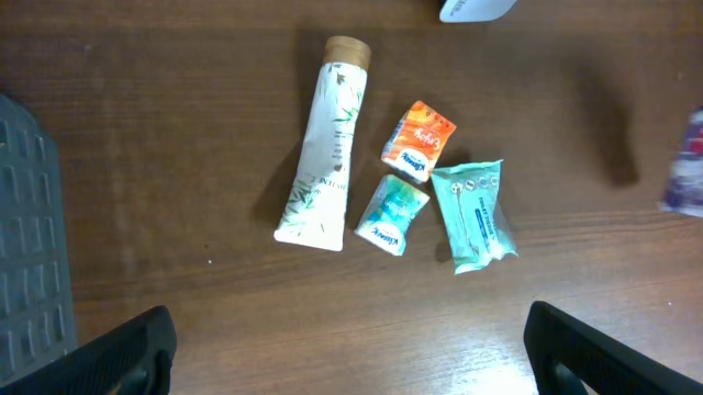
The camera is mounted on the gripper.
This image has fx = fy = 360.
Query: Camera frame question: should the TCP go up or down to point at the grey bin at (37, 324)?
A) down
B) up
Result: A) down
Query: How far is the green packet at (465, 182) from the end of the gripper fingers?
A) 6.2 in
B) 8.9 in
C) 12.6 in
D) 17.9 in
Result: C) 12.6 in
Query: how far forward must the claw go to be level with the grey bin at (37, 324)
A) 2.3 in
B) 1.1 in
C) 4.9 in
Result: C) 4.9 in
Query: Is the grey bin at (37, 324) left or right of the gripper, and by how much?
A) left: 9.2 in
B) right: 9.2 in
Result: A) left: 9.2 in
